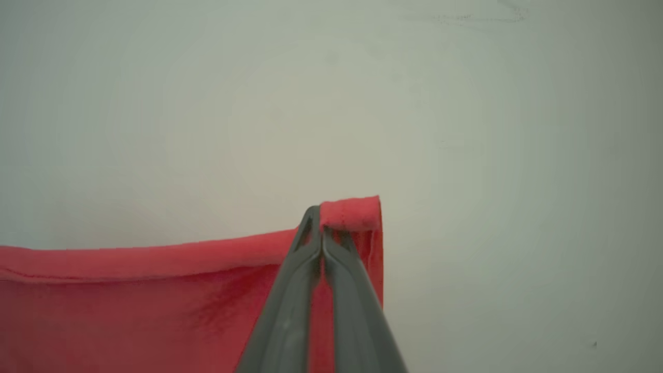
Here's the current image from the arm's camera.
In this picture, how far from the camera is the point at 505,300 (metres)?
Roughly 0.274 m.
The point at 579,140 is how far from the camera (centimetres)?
Roughly 29.4 cm.
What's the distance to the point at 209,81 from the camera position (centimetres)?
Roughly 39.0 cm.
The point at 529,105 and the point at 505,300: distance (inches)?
Roughly 9.6 in.
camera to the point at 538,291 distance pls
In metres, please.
Roughly 0.258 m.
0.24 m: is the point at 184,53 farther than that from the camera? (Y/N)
Y.
